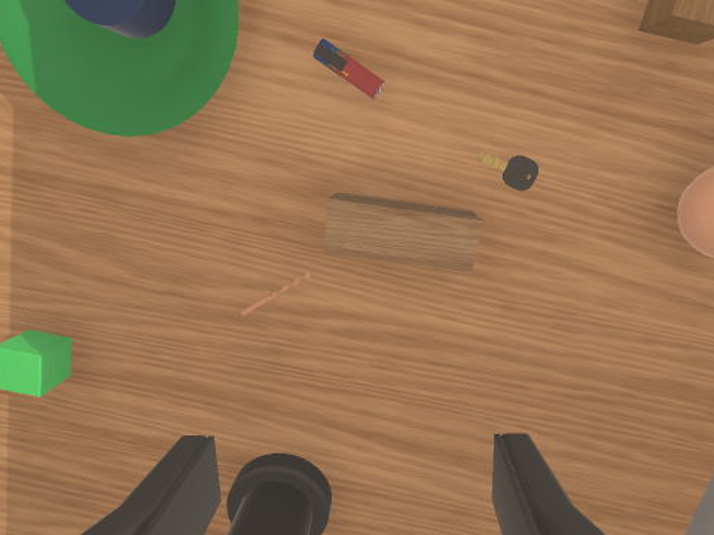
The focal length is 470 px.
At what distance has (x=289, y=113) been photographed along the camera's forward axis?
0.341 metres

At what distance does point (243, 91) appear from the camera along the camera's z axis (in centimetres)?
34.0

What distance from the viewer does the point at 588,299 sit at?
1.166ft

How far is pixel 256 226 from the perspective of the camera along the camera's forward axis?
1.197ft

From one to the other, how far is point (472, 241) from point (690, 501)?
324mm

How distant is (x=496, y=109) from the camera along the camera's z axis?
1.072 ft

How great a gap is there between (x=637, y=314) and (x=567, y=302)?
57 millimetres

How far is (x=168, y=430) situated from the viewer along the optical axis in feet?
1.374

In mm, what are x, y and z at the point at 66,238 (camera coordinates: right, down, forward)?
(-227, -23, 382)

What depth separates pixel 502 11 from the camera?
0.311 metres

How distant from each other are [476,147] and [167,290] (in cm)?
26.7

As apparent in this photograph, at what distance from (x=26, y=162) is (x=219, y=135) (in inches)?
5.93

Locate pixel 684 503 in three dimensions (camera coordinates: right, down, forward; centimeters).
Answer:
(29.1, 20.9, 39.3)

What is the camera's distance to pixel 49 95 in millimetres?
334
